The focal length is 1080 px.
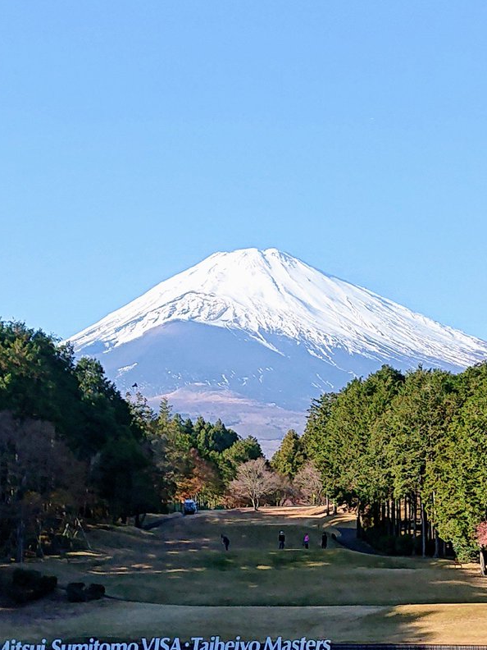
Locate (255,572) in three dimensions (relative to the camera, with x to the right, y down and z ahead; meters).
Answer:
(0.72, 15.07, 66.32)

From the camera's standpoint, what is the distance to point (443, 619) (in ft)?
165

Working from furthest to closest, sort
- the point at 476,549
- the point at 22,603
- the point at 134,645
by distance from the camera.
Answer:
the point at 476,549, the point at 22,603, the point at 134,645

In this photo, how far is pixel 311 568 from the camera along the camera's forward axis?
6746 cm

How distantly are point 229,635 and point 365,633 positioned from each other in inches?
239

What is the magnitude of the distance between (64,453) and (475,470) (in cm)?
2401

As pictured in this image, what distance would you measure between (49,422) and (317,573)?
1863cm

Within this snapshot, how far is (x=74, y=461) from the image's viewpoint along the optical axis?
2549 inches

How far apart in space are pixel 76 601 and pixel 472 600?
69.9ft

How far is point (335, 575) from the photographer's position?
64.4 metres

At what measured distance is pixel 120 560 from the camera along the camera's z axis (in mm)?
68563

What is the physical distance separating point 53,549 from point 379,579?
22972mm

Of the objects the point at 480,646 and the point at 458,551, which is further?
the point at 458,551

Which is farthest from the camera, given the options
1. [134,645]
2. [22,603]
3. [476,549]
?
[476,549]

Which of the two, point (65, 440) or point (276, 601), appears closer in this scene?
point (276, 601)

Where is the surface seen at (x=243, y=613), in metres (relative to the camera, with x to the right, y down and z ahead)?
(0.01, 13.66, 51.57)

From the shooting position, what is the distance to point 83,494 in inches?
3006

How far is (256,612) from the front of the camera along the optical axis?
52027mm

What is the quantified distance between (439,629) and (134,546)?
3561 cm

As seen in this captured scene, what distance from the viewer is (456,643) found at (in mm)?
45602

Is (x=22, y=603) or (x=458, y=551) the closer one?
(x=22, y=603)

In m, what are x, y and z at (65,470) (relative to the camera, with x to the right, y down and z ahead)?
(-10.03, 8.22, 61.05)

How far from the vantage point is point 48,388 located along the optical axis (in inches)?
3123
